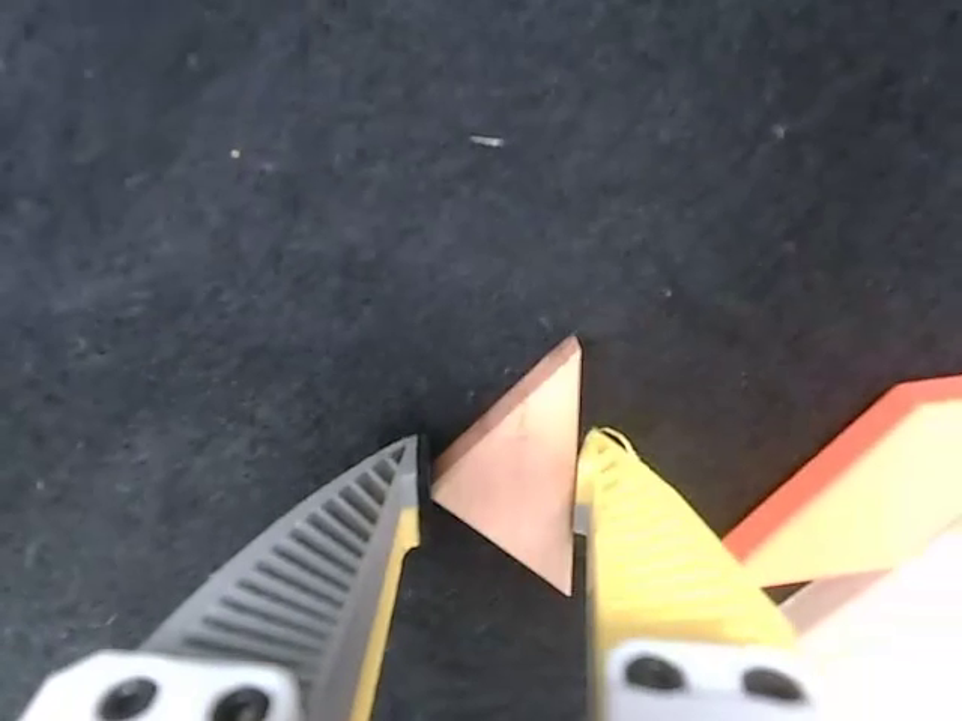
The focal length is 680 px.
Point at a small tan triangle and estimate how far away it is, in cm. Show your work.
Pixel: (522, 458)
Edges: (438, 459), (576, 465)
Apparent size = √((576 - 438)² + (465 - 459)²) = 138 px
Real size ≈ 2.4 cm
Distance = focal length · real size / apparent size = 680 · 2.4 / 138 = 11.8 cm
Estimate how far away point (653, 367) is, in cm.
11.3
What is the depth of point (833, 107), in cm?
9.8
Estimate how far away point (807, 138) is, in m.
0.100
